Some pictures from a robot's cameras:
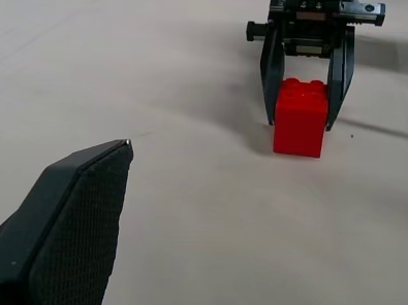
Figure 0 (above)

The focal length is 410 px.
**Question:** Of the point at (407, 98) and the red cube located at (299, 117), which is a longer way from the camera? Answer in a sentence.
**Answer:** The point at (407, 98) is the more distant one.

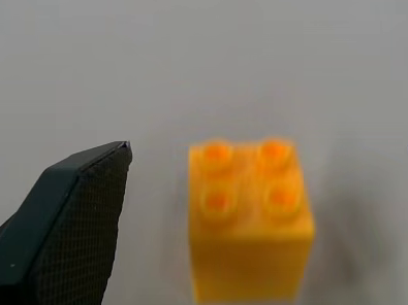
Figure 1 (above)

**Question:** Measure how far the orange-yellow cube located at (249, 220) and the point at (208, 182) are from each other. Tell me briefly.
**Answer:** Best guess: 1.6 cm.

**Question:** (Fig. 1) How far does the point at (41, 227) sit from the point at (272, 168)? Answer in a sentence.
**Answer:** It's about 6.9 cm.

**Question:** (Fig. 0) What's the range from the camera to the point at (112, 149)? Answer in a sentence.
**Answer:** It's roughly 9.2 cm from the lens.

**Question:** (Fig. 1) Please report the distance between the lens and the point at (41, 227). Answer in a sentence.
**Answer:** The camera is 6.5 cm from the point at (41, 227).

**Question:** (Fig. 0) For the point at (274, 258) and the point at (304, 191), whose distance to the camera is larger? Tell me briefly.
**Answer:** Probably the point at (304, 191).

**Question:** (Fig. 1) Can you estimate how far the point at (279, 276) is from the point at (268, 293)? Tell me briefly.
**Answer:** Roughly 1.0 cm in a straight line.

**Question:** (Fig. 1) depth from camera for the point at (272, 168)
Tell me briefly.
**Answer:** Approximately 11.6 cm.

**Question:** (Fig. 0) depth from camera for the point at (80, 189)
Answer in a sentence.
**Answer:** Its depth is about 7.4 cm.

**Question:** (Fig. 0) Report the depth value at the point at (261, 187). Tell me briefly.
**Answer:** 24.1 cm.

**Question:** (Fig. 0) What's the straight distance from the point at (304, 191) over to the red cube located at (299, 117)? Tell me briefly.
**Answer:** Best guess: 4.4 cm.

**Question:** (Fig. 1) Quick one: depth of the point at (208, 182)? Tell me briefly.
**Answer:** Roughly 11.5 cm.

